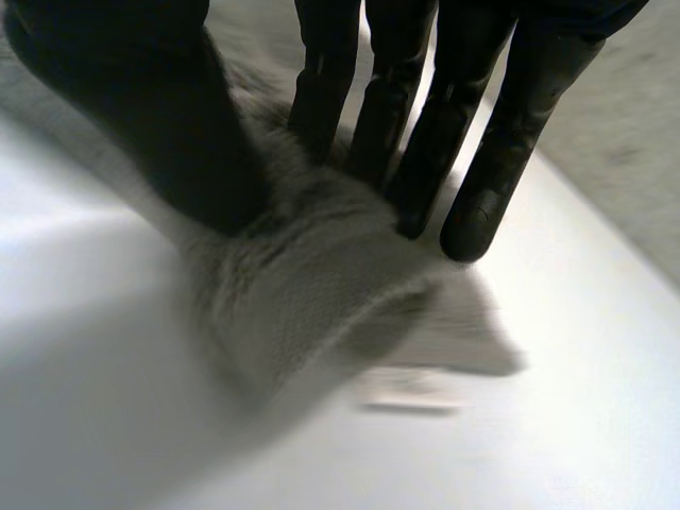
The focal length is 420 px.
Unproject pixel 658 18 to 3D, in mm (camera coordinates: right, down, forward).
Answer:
(396, -287, 511)

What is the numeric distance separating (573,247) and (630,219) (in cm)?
16.3

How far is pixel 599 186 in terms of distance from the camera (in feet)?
1.91

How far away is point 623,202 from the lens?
22.36 inches

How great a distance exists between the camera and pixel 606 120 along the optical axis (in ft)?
1.85

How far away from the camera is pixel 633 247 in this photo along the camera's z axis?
1.860 feet

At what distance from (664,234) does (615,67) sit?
229mm

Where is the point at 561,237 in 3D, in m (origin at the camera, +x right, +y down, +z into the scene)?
(0.258, -0.016, 0.477)

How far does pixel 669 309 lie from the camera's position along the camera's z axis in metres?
0.49

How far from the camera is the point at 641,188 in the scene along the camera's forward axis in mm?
552

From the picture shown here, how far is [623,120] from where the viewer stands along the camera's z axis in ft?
1.81

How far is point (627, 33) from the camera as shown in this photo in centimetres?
53.2

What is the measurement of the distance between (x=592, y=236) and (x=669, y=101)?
192mm

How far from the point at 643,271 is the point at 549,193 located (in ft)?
0.50
